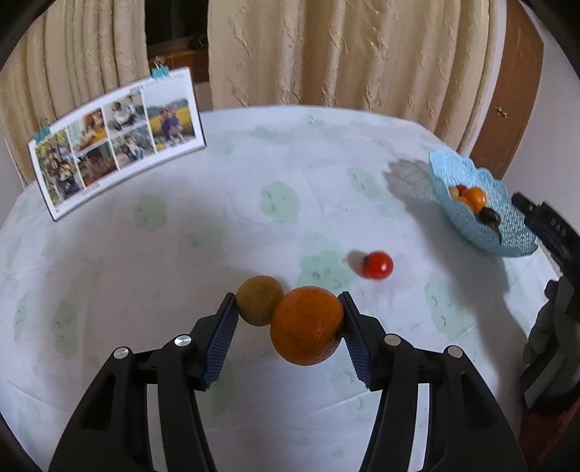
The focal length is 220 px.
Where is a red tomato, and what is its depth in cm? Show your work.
Position in the image: (377, 264)
Opposite edges: (377, 251), (377, 279)
Size in the image = 279 - 251 = 28 px
Real size ~ 2.4 cm
Distance from the camera = focal length * real size / size in the image = 220 * 2.4 / 28 = 18.9 cm
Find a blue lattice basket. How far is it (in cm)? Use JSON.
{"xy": [450, 169], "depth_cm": 29.0}
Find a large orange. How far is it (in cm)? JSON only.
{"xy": [307, 318], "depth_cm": 9.3}
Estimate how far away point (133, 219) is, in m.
0.219
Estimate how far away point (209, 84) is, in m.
0.455
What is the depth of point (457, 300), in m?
0.173
